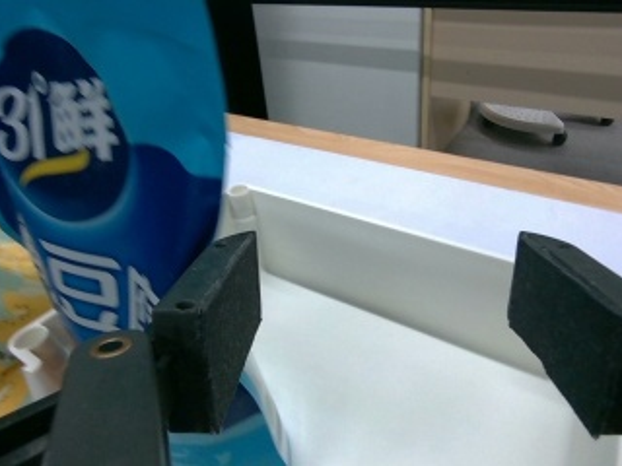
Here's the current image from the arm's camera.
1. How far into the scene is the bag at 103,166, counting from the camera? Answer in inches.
I'd estimate 5.9 inches.
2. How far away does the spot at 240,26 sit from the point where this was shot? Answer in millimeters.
1458 millimeters.
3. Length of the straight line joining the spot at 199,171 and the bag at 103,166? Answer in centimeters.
Around 3.8 centimeters, point to point.
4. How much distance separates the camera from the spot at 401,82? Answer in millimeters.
1519 millimeters or so.
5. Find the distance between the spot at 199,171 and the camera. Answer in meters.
Looks like 0.137 meters.
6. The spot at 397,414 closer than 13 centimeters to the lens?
Nope
